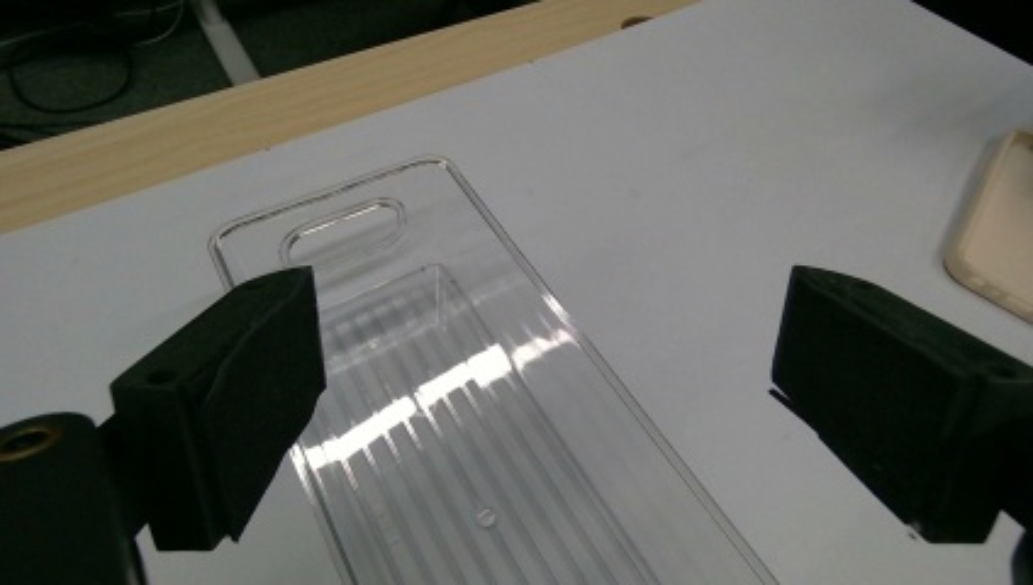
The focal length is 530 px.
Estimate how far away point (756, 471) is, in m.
0.238
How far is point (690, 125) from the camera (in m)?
0.372
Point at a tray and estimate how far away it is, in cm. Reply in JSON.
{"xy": [493, 471], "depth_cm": 22.7}
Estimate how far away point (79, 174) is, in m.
0.322
